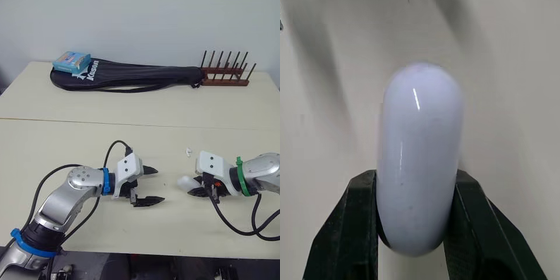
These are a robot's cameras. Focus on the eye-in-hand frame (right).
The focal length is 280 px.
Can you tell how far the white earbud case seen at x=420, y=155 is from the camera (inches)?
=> 2.6 inches.
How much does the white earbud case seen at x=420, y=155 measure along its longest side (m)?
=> 0.050 meters.
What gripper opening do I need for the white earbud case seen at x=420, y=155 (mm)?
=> 21 millimeters.
